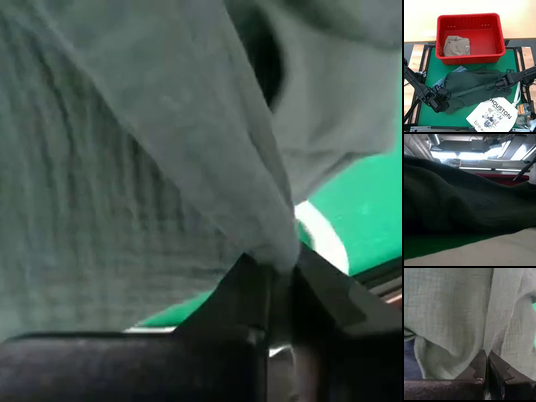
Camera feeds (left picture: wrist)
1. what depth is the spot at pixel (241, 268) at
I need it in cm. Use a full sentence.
In this image, the depth of the spot at pixel (241, 268) is roughly 8.2 cm.
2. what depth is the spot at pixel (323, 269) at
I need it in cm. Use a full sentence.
In this image, the depth of the spot at pixel (323, 269) is roughly 7.9 cm.
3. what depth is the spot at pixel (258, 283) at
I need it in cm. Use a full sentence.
In this image, the depth of the spot at pixel (258, 283) is roughly 7.5 cm.
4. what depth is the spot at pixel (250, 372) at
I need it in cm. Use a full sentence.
In this image, the depth of the spot at pixel (250, 372) is roughly 3.5 cm.
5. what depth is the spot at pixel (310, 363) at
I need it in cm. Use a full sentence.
In this image, the depth of the spot at pixel (310, 363) is roughly 7.3 cm.
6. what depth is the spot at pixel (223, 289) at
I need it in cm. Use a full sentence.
In this image, the depth of the spot at pixel (223, 289) is roughly 7.3 cm.
